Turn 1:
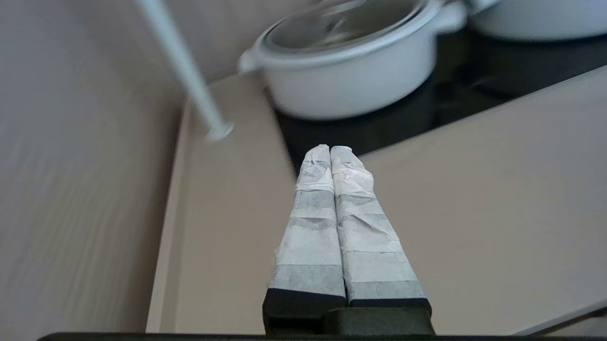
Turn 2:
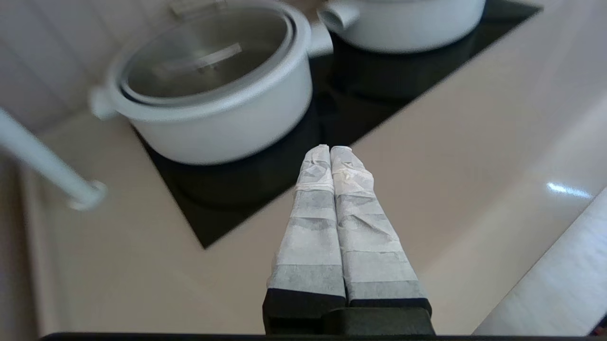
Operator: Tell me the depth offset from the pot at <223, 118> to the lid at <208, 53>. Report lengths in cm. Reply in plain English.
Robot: By about 22 cm.
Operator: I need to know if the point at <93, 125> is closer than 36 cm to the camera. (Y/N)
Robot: N
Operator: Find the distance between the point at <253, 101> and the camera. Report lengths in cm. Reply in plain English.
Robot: I'd say 44 cm.
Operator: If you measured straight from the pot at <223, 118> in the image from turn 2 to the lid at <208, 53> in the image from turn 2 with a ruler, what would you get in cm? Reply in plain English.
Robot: 29 cm
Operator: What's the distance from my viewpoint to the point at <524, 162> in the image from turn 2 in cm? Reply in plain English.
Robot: It's about 45 cm away.
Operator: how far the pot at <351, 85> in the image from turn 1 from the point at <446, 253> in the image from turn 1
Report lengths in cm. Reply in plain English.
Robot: 29 cm or so.
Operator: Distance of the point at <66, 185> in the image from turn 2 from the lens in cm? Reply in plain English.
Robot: Around 46 cm.
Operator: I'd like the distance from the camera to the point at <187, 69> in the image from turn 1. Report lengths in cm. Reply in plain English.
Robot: Close to 52 cm.
